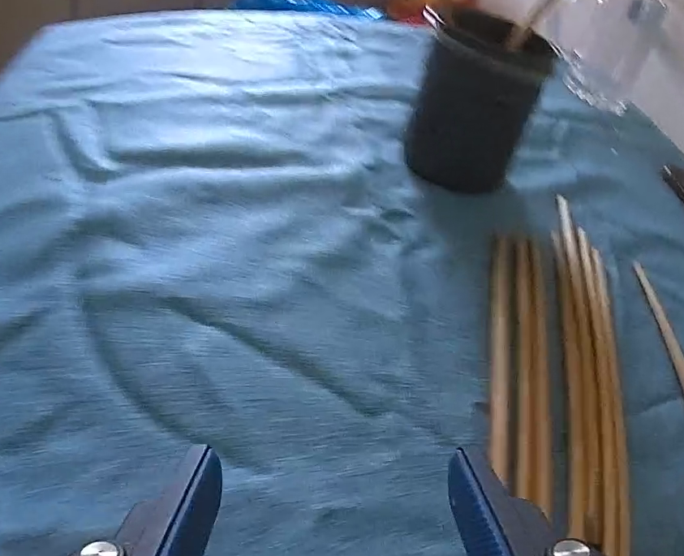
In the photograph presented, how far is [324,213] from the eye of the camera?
0.891ft

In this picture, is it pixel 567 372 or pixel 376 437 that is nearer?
pixel 376 437

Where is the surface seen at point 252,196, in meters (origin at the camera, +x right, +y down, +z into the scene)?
(-0.049, -0.046, 0.273)

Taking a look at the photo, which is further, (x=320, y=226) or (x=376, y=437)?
(x=320, y=226)

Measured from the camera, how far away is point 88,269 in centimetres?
21.9

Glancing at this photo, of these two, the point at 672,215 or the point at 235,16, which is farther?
the point at 235,16

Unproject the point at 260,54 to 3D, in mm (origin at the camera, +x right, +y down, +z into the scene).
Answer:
(-73, -204, 419)

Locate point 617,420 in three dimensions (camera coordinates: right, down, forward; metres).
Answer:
(0.129, 0.063, 0.200)

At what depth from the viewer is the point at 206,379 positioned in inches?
7.50

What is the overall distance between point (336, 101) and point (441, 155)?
0.115m

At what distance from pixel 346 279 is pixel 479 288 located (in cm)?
7.0

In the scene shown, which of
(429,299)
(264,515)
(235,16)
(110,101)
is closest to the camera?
(264,515)

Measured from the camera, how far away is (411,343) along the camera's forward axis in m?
0.220

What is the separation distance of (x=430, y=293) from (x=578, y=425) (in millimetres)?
96

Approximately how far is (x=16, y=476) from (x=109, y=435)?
41mm

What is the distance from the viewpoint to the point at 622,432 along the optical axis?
19.6cm

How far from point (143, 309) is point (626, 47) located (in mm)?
542

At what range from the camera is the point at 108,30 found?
1.459ft

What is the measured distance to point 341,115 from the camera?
35.4cm

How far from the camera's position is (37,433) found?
0.159 metres

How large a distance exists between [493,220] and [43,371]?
25.7cm

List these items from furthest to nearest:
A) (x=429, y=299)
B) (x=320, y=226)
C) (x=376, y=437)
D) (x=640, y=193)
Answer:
1. (x=640, y=193)
2. (x=320, y=226)
3. (x=429, y=299)
4. (x=376, y=437)

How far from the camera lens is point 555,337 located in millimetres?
237
